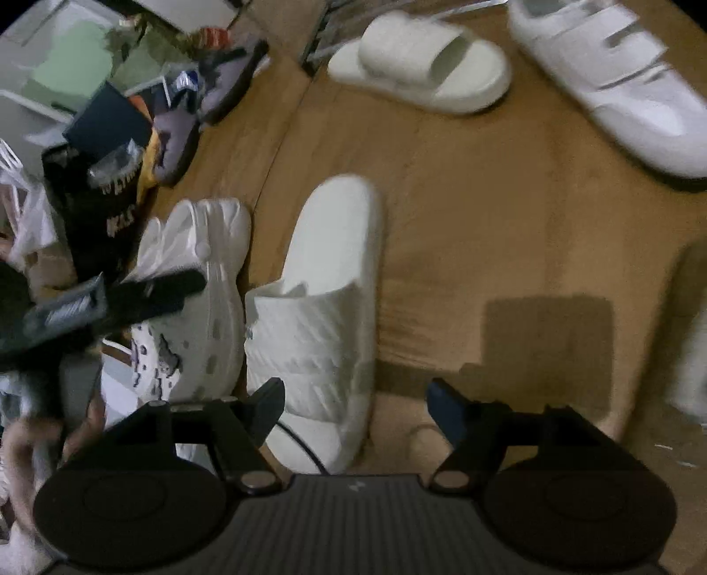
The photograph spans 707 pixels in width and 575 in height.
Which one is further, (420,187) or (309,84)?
(309,84)

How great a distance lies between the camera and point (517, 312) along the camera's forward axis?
0.675ft

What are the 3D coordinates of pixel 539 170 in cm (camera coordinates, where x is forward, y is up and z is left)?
(21.6, 10.4, -14.2)

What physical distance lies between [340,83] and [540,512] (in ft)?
1.530

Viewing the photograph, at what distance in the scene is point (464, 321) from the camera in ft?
0.737

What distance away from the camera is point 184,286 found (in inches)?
9.87

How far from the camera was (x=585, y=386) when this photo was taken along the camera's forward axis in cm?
17.0

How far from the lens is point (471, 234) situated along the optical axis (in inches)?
9.28

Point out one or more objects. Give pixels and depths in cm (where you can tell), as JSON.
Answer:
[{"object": "wood floor", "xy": [487, 212], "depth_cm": 23.3}, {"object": "cream slide", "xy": [327, 310], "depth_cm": 22.6}, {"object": "white strap sneaker", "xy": [618, 87]}]

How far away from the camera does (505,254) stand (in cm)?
21.9

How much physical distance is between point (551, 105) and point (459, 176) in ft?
0.389

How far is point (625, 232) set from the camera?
0.172 meters

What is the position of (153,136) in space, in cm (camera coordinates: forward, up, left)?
(60.2, 39.7, 48.3)

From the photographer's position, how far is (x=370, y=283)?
257 millimetres

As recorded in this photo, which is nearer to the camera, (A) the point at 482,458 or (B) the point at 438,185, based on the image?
(A) the point at 482,458

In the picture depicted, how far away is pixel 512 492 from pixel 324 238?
0.244 metres

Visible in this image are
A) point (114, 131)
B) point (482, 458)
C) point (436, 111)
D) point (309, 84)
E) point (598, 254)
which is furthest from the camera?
point (114, 131)

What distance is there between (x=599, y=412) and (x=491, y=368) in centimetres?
8.3
